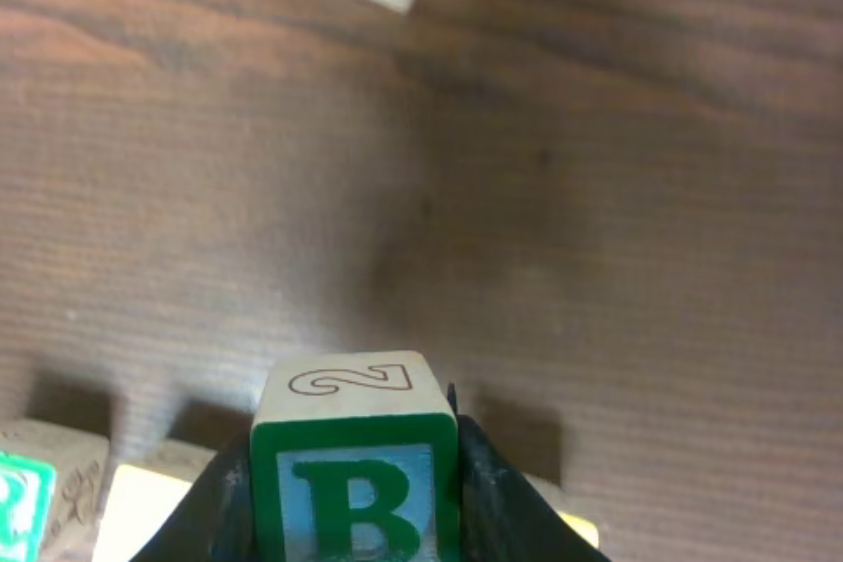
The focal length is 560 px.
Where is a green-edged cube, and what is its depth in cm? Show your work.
Position in the image: (356, 429)
Edge pixels: (252, 468), (457, 468)
Size in the image = 457 - 252 = 205 px
Physical size ~ 2.9 cm
Depth = focal length * physical size / size in the image = 560 * 2.9 / 205 = 7.9 cm
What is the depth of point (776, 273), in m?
0.164
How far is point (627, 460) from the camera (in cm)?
16.3
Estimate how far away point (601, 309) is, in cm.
16.7
